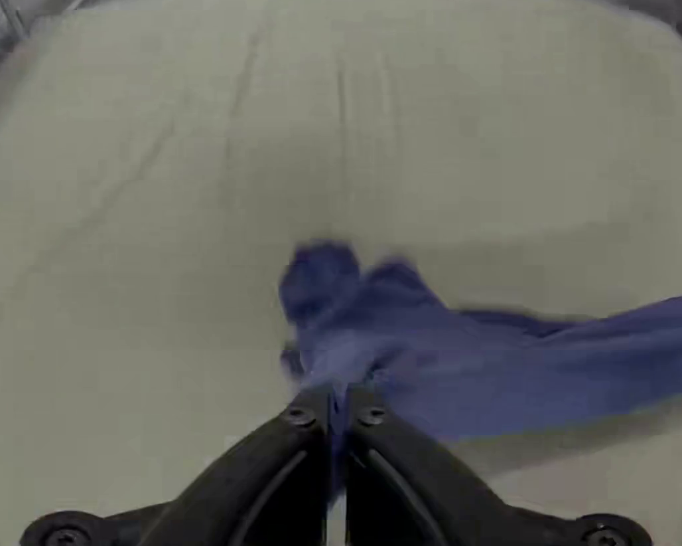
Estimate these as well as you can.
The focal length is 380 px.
Now find how far point (113, 287) is from point (369, 11). (in cm)
65.2 cm
How far does point (129, 404) lie from the point of view of this shot, in cm?
34.1 cm
In this image, which is closer: point (324, 68) or point (81, 410)?
Point (81, 410)
Compute the norm of the vector from point (638, 84) to point (129, 404). (in cm)
100.4 cm
Tell me the distance from the camera to point (638, 84). (in cm)
55.5 cm
Could you work out the distance between point (324, 68) and point (81, 410), in cm?
57.7 cm
